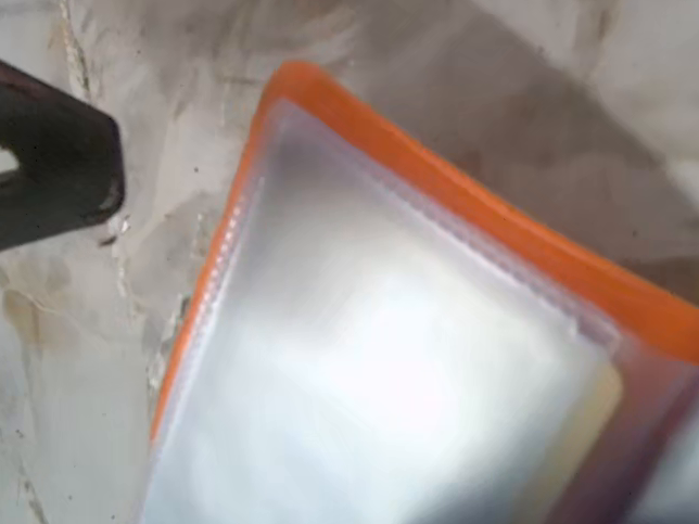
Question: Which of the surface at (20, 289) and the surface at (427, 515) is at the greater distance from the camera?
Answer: the surface at (20, 289)

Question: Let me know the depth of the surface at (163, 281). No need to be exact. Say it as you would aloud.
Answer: seven inches

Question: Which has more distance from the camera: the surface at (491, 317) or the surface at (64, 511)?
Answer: the surface at (64, 511)

